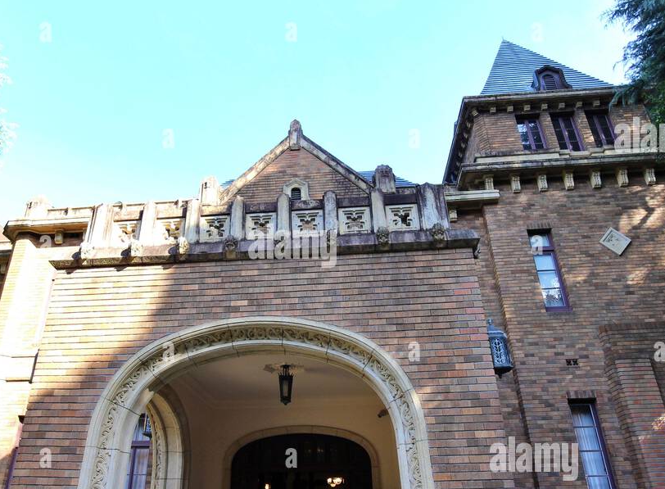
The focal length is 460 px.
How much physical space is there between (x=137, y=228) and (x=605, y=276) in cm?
1075

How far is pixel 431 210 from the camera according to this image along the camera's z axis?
25.2 ft

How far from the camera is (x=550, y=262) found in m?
12.2

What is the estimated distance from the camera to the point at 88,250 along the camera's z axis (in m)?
7.27

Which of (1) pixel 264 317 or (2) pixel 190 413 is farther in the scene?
(2) pixel 190 413

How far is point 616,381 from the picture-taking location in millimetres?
10286

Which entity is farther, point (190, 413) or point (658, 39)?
point (658, 39)

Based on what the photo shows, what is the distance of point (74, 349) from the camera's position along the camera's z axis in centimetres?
651

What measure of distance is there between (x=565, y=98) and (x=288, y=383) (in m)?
12.2

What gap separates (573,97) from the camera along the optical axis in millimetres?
14918

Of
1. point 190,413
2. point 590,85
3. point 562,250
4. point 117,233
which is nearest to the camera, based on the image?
point 117,233

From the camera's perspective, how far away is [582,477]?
378 inches

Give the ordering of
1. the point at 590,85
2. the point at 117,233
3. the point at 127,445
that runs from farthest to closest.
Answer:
the point at 590,85 > the point at 117,233 > the point at 127,445

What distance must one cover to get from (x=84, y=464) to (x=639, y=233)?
43.5 feet

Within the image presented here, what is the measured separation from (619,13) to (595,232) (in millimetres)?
6320

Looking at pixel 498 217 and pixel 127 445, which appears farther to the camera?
pixel 498 217

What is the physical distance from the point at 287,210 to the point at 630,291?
8.90 metres

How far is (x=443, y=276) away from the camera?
7029 mm

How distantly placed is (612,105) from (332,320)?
490 inches

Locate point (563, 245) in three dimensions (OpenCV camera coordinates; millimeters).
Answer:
(5753, 79, 12259)

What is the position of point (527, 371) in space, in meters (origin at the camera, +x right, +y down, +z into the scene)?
(4.32, 2.88, 10.56)

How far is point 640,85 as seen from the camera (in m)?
13.6

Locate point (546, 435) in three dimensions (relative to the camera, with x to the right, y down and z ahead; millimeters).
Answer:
(4474, 4057, 9883)
